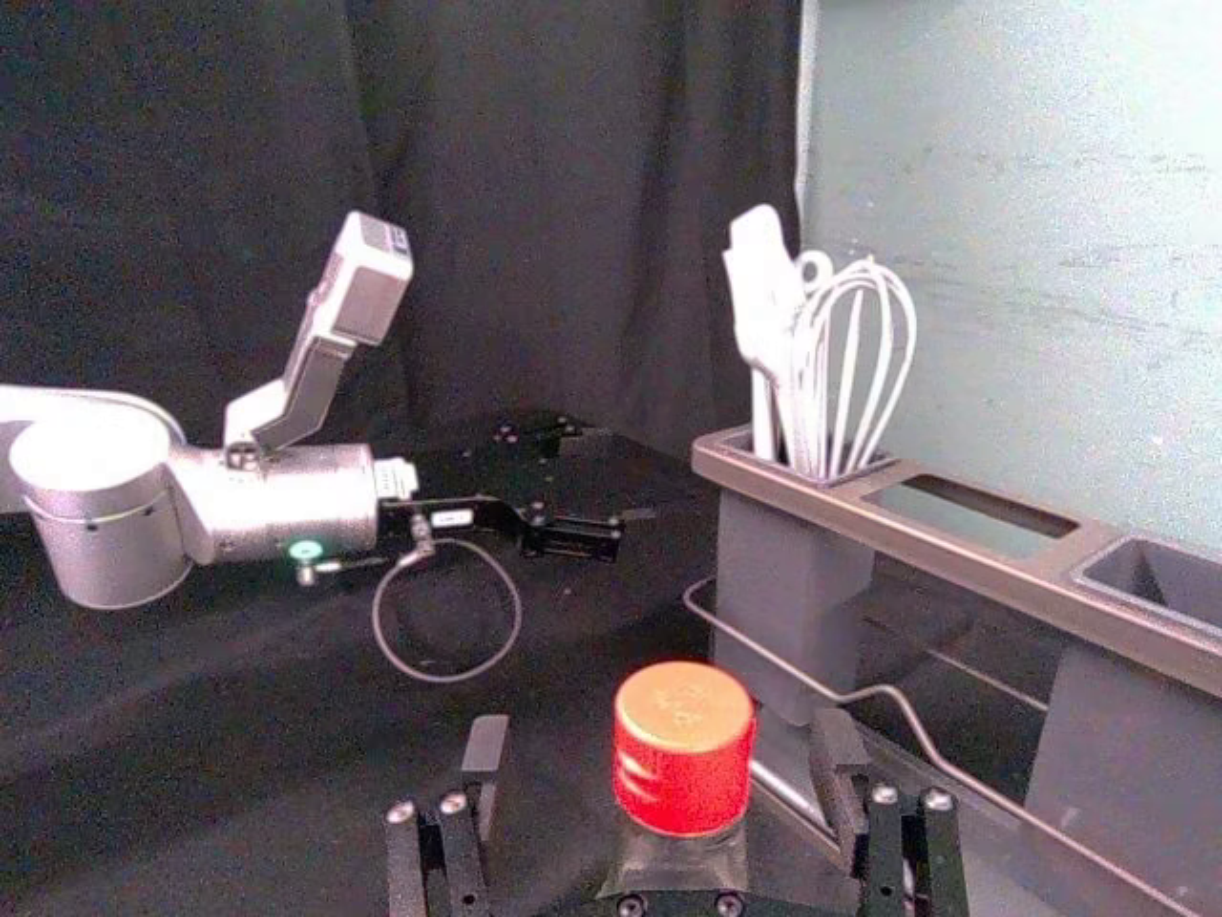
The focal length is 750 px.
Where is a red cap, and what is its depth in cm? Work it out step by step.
Location: (684, 717)
Edge pixels: (682, 834), (686, 662)
Size in pixels = sqrt((686 - 682)^2 + (834 - 662)^2) = 172 px
Physical size: about 3.5 cm
Distance from the camera = focal length * physical size / size in pixels = 750 * 3.5 / 172 = 15.3 cm
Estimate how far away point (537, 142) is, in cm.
80.1
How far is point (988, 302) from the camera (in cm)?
77.9
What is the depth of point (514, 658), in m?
0.46
